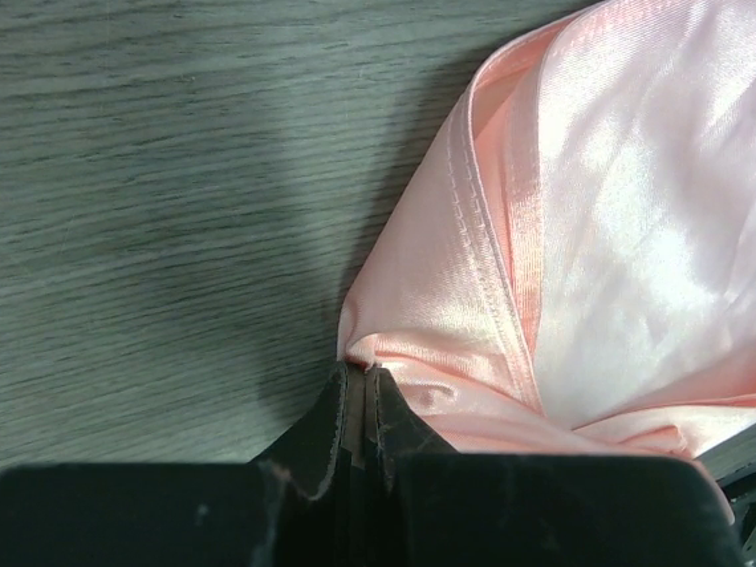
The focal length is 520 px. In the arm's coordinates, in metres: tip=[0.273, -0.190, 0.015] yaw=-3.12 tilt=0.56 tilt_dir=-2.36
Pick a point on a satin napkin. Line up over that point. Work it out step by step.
Satin napkin: pixel (574, 287)
Where the gripper would land: (354, 364)
Error right in the image: about 0.082 m
Error up in the image: about 0.009 m
Image right, in the arm's axes = (cos(yaw), sin(yaw)) = (cos(-3.12), sin(-3.12)) = (-1.000, -0.022)
Image up, in the arm's axes = (-sin(yaw), cos(yaw)) = (0.022, -1.000)
Move = error right * image right + error up * image up = 0.082 * (-1.000, -0.022) + 0.009 * (0.022, -1.000) = (-0.082, -0.011) m
New position = tip + move = (0.273, -0.190) + (-0.082, -0.011) = (0.191, -0.201) m
Distance to move = sqrt((-0.082)^2 + (-0.011)^2) = 0.083 m
Already lined up (within 0.02 m)? 0.083 >= 0.02, so no
